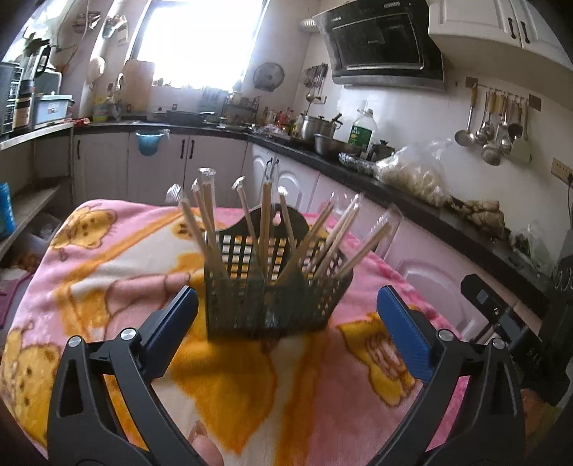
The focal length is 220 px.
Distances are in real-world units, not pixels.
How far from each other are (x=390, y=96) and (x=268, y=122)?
1079 mm

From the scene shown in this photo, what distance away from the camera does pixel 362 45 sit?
95.5 cm

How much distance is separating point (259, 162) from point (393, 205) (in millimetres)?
949

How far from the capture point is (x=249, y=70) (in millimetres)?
1623

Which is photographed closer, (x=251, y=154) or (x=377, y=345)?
(x=377, y=345)

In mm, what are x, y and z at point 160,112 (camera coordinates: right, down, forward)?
(-990, -915, 1364)

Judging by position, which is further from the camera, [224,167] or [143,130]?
[224,167]

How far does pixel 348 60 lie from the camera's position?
3.762ft

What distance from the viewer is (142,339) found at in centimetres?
6.3

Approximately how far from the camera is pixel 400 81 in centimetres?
91.1

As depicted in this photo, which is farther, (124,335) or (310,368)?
(310,368)

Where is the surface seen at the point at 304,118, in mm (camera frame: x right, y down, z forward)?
(117, -698, 1272)

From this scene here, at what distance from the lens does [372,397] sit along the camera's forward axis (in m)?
0.207

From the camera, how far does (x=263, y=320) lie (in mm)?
261

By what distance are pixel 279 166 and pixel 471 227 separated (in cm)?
90.8

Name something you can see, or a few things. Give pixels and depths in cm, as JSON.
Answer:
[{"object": "dark countertop", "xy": [411, 200], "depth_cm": 52.7}, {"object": "dark perforated holder", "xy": [271, 290], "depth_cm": 23.7}]

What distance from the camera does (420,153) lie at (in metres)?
0.575

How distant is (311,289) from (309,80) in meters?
2.046
